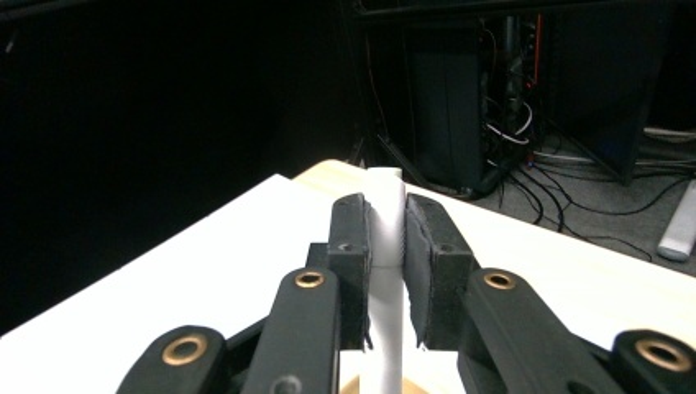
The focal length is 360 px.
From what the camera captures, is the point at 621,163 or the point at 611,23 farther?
the point at 621,163

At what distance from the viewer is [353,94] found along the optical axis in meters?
1.338

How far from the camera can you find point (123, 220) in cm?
101.2

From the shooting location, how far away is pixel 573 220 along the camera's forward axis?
1.200 m

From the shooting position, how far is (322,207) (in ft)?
1.483

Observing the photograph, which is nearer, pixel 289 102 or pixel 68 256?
pixel 68 256

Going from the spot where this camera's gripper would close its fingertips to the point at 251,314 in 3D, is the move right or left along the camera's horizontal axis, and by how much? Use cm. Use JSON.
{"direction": "left", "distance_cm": 9.9}

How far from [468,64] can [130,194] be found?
1091 millimetres

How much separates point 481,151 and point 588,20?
52.0 cm

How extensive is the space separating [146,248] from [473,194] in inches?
46.19

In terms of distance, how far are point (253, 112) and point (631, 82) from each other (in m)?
1.139

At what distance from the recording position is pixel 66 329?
0.380 m

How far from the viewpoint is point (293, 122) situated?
1295 millimetres

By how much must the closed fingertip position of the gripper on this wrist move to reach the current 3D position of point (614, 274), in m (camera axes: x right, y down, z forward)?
(0.212, 0.058, 0.180)

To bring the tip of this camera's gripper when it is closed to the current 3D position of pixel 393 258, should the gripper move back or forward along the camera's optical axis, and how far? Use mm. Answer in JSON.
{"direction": "back", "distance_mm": 20}

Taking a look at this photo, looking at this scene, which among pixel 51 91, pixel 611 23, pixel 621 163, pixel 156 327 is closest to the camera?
pixel 156 327

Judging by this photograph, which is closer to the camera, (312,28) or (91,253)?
(91,253)

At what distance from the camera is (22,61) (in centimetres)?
79.5

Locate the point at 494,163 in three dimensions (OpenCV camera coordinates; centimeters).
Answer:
(56.7, -12.9, 137.0)

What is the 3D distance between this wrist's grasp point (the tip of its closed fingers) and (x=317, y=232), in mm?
305

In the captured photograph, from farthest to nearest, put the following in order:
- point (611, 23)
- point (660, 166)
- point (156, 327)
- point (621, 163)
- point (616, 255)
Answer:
point (660, 166) → point (621, 163) → point (611, 23) → point (156, 327) → point (616, 255)

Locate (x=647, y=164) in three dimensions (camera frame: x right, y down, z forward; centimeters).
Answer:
(111.9, -11.9, 132.0)

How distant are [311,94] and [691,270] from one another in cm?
124.4

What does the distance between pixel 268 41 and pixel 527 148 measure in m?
1.059

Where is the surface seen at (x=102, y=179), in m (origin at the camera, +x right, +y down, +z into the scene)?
(-0.656, -0.046, 0.950)

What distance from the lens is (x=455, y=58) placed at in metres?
1.149

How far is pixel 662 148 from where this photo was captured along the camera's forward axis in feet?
4.511
